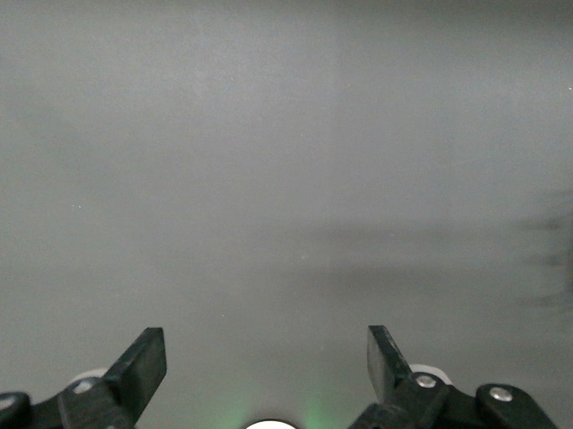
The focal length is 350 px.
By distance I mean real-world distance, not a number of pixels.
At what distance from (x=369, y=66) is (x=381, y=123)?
0.089 metres

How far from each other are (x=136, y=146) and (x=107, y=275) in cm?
23.8

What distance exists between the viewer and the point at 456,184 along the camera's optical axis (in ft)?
1.881

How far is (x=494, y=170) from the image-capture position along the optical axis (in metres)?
0.568

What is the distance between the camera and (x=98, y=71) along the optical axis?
535mm

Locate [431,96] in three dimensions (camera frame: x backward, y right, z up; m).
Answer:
(-0.542, 0.224, 0.191)

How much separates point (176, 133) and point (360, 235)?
34.7 centimetres

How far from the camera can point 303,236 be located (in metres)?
0.595

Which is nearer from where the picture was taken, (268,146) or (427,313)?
(268,146)

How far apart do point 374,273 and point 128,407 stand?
53.1cm

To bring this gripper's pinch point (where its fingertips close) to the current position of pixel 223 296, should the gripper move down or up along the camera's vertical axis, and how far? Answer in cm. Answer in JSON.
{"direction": "down", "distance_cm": 7.8}

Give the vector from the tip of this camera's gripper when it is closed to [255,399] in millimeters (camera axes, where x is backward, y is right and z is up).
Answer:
(-506, -55, -289)

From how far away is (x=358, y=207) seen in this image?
58.2 cm

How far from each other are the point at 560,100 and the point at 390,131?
26.8 cm

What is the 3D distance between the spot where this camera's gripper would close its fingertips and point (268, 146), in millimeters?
435

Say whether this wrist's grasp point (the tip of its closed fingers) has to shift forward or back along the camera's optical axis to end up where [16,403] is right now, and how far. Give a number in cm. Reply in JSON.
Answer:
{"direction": "back", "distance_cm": 6.6}

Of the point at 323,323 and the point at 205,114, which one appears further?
the point at 323,323

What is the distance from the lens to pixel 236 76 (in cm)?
53.6

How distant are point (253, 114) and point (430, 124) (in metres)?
0.281

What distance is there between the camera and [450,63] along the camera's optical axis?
530mm

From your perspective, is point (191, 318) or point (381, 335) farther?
point (191, 318)

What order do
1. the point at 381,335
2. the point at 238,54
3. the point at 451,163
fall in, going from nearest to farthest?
the point at 381,335
the point at 238,54
the point at 451,163

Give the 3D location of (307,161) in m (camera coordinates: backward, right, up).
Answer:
(-0.566, 0.030, 0.093)

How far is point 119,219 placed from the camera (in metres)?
0.590

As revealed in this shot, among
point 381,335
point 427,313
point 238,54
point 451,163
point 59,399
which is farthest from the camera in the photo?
point 427,313

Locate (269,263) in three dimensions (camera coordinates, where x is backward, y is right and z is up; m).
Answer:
(-0.607, -0.035, -0.078)

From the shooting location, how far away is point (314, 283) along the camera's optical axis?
2.015 ft
